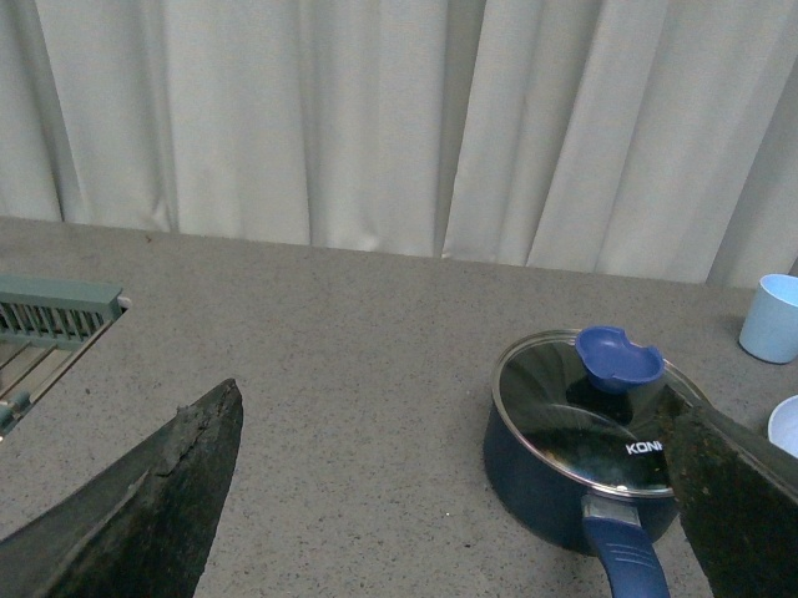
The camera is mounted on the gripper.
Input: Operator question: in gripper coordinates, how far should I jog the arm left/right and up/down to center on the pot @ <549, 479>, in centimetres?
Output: right by 9.3 centimeters, down by 20.5 centimeters
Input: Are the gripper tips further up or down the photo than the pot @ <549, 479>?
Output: up
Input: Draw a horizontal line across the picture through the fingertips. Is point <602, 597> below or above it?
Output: below
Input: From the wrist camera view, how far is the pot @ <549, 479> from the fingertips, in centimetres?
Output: 27.3 centimeters
